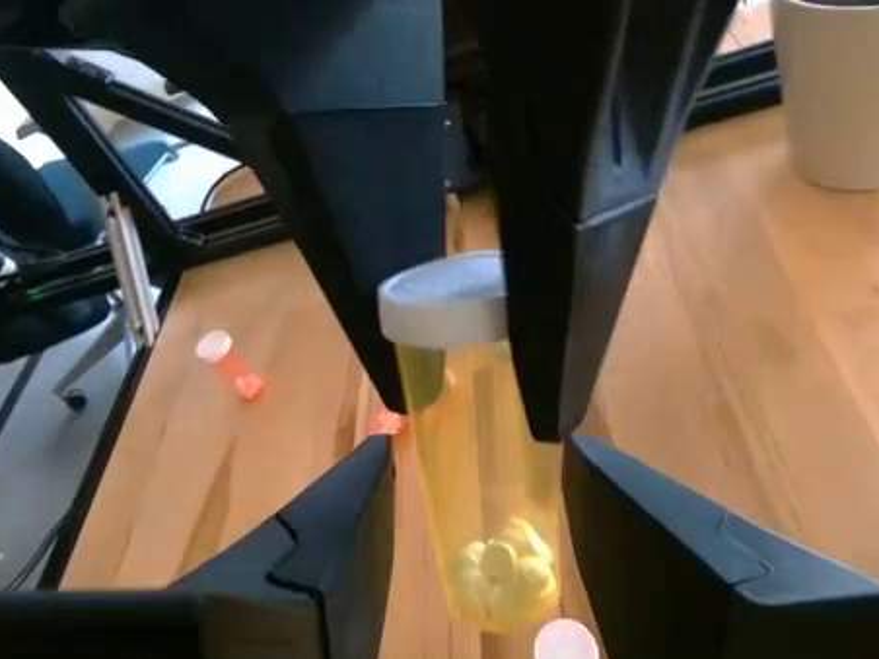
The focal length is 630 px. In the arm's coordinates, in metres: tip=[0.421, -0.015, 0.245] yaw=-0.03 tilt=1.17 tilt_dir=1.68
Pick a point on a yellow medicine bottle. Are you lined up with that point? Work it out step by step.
Yellow medicine bottle: at (463, 485)
Where the gripper would land, going straight down: (490, 458)
Gap right in the image ≈ -0.005 m
Gap up in the image ≈ -0.007 m
Image right, in the arm's axes = (cos(yaw), sin(yaw)) = (cos(-0.03), sin(-0.03)) = (1.000, -0.030)
Image up, in the arm's axes = (-sin(yaw), cos(yaw)) = (0.030, 1.000)
Move = gap right · image right + gap up · image up = -0.005 · (1.000, -0.030) + (-0.007) · (0.030, 1.000) = (-0.005, -0.007) m
New position = tip + move = (0.421, -0.015) + (-0.005, -0.007) = (0.416, -0.022) m
Distance to move = √((-0.005)² + (-0.007)²) = 0.009 m
Lined up (within 0.02 m)? 0.009 < 0.02, so yes
